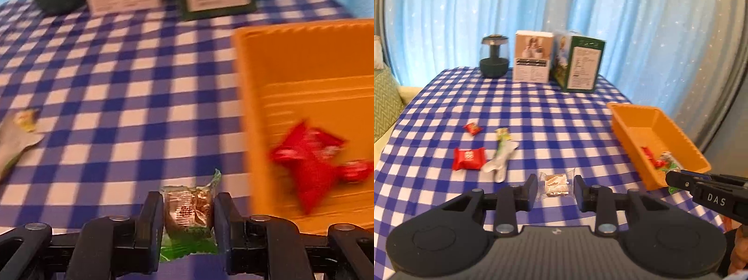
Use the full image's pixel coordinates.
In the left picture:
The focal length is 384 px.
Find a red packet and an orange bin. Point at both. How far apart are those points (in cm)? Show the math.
Red packet: at (306, 160), depth ≈ 28.8 cm
Orange bin: at (357, 42), depth ≈ 41.4 cm
Difference in the image plane ≈ 16.0 cm
Depth difference = 41.4 - 28.8 = 12.6 cm
Total distance = sqrt(difference in the image plane^2 + depth difference^2) = sqrt(16.0^2 + 12.6^2) = 20.4 cm
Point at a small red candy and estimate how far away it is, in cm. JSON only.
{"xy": [357, 169], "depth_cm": 29.9}
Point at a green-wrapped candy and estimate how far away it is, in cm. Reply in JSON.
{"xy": [188, 212], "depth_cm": 12.9}
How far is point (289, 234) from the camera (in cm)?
8.6
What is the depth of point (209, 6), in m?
0.591
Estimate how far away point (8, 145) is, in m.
0.387
